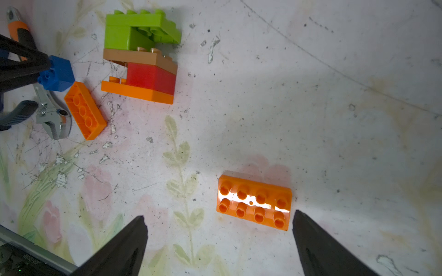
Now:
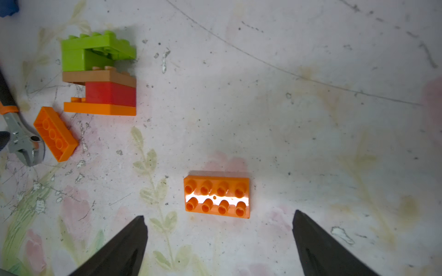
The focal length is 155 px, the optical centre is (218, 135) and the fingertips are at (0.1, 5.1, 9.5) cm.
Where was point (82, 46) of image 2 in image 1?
[129, 23]
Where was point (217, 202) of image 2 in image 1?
[253, 208]
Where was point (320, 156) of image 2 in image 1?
[379, 179]
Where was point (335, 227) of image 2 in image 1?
[382, 256]
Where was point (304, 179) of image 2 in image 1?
[355, 200]
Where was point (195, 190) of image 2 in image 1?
[231, 192]
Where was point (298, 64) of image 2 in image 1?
[370, 74]
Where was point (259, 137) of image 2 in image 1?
[309, 147]
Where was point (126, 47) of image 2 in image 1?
[173, 30]
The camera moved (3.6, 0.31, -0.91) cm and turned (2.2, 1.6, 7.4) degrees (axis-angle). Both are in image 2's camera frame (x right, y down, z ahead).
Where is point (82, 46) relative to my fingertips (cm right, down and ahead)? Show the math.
Same point in image 1: (129, 23)
Lens distortion: small
Without the rotation = (129, 23) rotated by (-2.2, -1.6, -7.4) degrees = (112, 42)
Parallax in x = 112 − 82 = 30 px
Pixels from centre = 112 − 218 = -106 px
Depth = (focal length × move right − pixels from centre × move ahead) ÷ parallax = (155 × 3.6 − (-106) × (-0.91)) ÷ 30 = (558 − 96.46) ÷ 30 = 461.54 ÷ 30 = 15.4 cm
Right of the camera ≈ -13.6 cm
Down from the camera ≈ -8.3 cm
Offset = (right, down, depth) − fingertips = (-13.6, -8.3, 15.4) − (0.1, 5.1, 9.5) = (-13.7, -13.4, 5.9) cm
Between the fingers? no
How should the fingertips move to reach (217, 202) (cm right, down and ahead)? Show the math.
Same point in image 1: (253, 208)
Lens distortion: small
Without the rotation = (253, 208) rotated by (-2.2, -1.6, -7.4) degrees = (259, 210)
Parallax in x = 259 − 217 = 42 px
Pixels from centre = 259 − 218 = 41 px
Depth = (focal length × move right − pixels from centre × move ahead) ÷ parallax = (155 × 3.6 − 41 × (-0.91)) ÷ 42 = (558 − (-37.31)) ÷ 42 = 595.31 ÷ 42 = 14.2 cm
Right of the camera ≈ -0.1 cm
Down from the camera ≈ 5.8 cm
Offset = (right, down, depth) − fingertips = (-0.1, 5.8, 14.2) − (0.1, 5.1, 9.5) = (-0.2, 0.7, 4.7) cm
Between the fingers? no
